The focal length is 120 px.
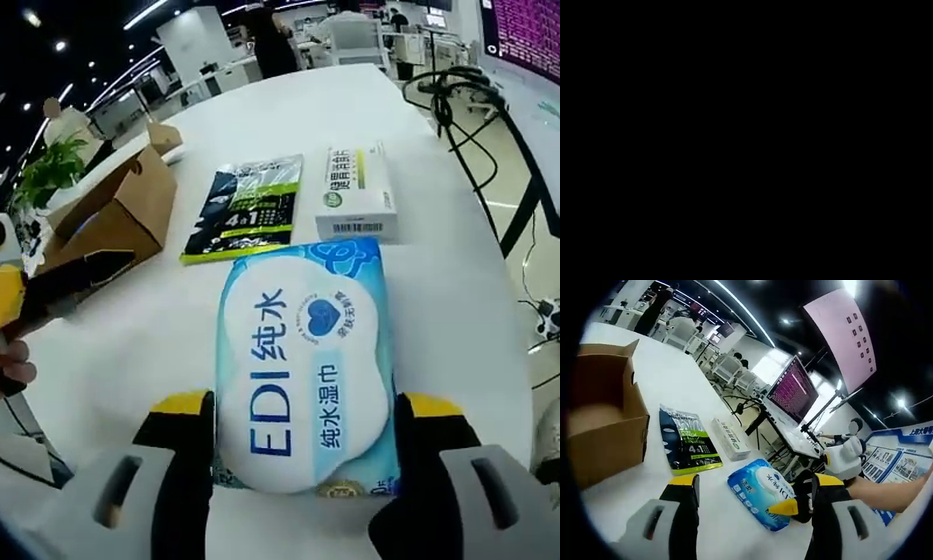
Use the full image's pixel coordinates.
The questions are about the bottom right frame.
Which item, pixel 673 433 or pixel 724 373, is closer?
pixel 673 433

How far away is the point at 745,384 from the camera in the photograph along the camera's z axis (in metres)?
3.51

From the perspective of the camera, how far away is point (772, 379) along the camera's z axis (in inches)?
182.19

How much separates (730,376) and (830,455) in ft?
9.17

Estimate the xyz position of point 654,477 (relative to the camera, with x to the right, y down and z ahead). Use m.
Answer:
(-0.139, 0.077, 0.117)

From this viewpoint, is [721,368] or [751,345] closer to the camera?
[721,368]

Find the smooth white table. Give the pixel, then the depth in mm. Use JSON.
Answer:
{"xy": [671, 385], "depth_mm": 312}

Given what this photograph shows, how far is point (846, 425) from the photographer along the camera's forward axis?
3.35m

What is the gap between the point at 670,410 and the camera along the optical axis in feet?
0.77

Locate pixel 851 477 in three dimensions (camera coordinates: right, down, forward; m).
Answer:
(0.173, 0.098, 0.149)

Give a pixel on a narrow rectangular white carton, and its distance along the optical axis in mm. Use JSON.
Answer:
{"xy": [731, 439], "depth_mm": 293}

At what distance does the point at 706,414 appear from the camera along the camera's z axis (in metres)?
0.35

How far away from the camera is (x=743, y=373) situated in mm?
3018

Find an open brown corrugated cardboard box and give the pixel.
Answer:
(604, 425)

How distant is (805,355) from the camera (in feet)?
12.24

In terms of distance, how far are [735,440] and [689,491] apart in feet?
0.76

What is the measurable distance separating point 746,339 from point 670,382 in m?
6.26

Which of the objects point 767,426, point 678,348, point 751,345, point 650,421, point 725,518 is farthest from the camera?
point 751,345

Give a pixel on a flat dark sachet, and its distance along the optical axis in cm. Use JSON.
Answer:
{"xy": [688, 440], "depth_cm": 21.7}

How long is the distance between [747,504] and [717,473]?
0.273 feet

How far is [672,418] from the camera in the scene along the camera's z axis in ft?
0.73
